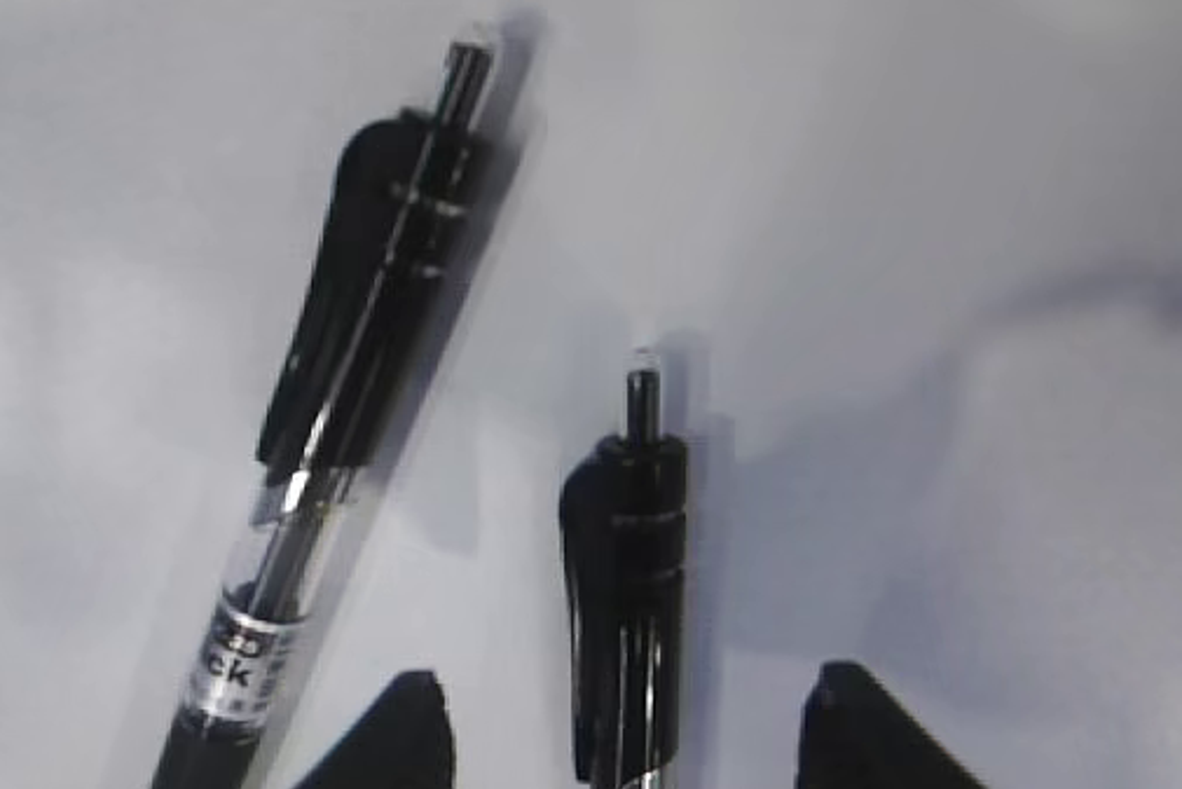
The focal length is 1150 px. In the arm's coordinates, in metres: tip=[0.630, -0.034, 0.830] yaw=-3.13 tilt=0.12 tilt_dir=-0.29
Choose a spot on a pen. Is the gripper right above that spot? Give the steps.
Pen: pixel (626, 492)
Spot straight below the gripper: (633, 592)
Error right in the picture: about -0.001 m
Error up in the picture: about 0.013 m
Picture right, in the arm's axes = (cos(yaw), sin(yaw)) = (cos(-3.13), sin(-3.13)) = (-1.000, -0.012)
Picture up, in the arm's axes = (-sin(yaw), cos(yaw)) = (0.012, -1.000)
Move = error right * picture right + error up * picture up = -0.001 * (-1.000, -0.012) + 0.013 * (0.012, -1.000) = (0.001, -0.013) m
Target = tip + move = (0.630, -0.034) + (0.001, -0.013) = (0.631, -0.047) m
Length of the move = sqrt(0.001^2 + (-0.013)^2) = 0.013 m
Lined up (within 0.02 m)? 0.013 < 0.02, so yes
